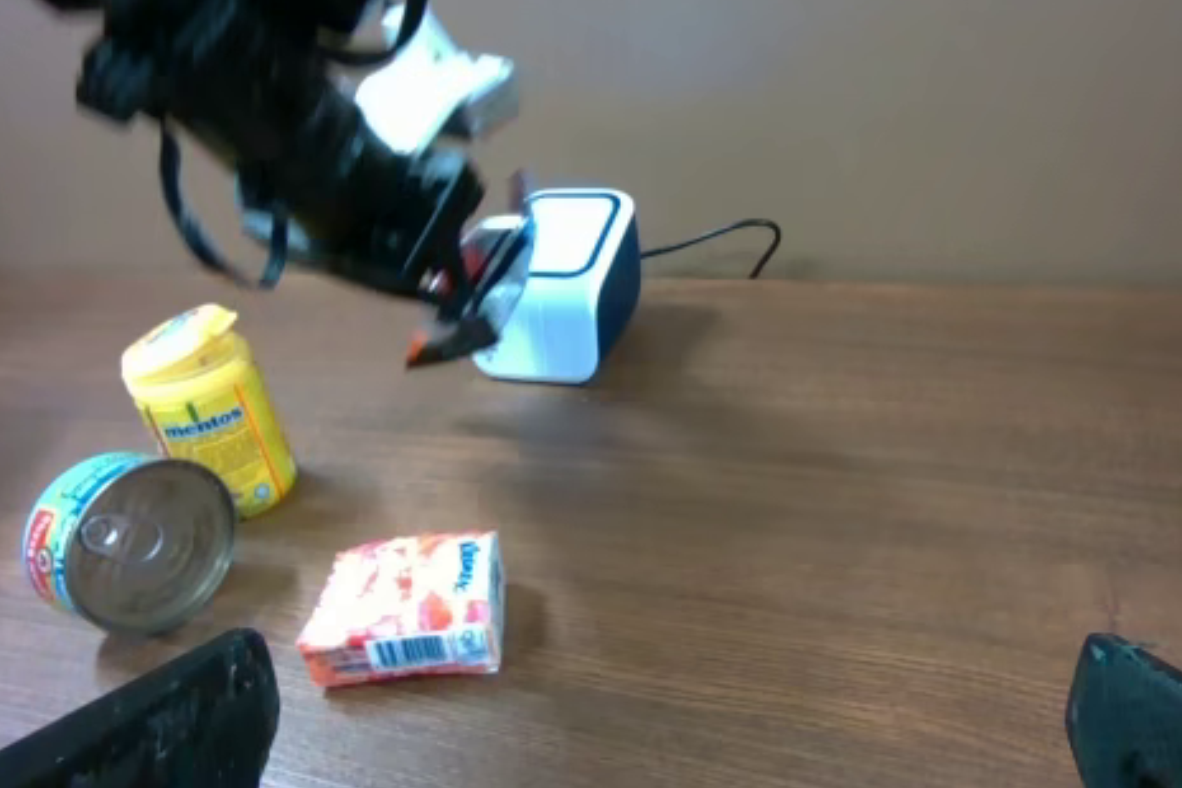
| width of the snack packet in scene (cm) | 7 |
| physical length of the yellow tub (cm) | 10 |
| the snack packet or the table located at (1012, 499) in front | snack packet |
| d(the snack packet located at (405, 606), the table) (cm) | 27 |
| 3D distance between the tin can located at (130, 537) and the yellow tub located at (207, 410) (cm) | 7 |
